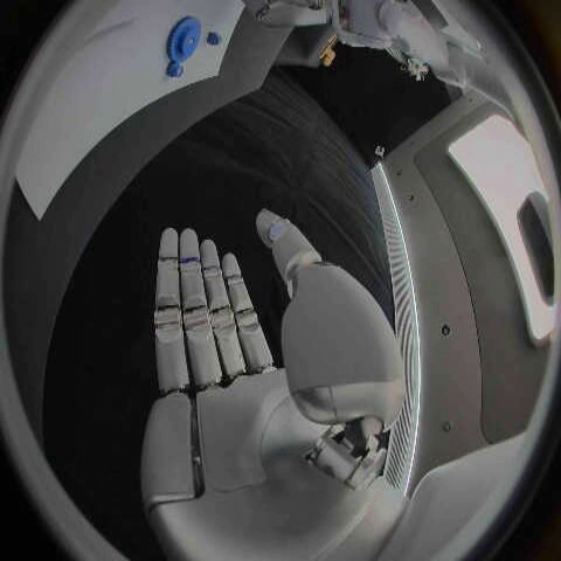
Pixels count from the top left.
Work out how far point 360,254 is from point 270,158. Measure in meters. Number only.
0.929

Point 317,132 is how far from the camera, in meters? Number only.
1.329

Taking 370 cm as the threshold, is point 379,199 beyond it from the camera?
Nope.

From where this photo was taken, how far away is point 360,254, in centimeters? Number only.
121.1

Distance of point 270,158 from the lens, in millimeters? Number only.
859

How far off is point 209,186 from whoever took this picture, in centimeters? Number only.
60.2

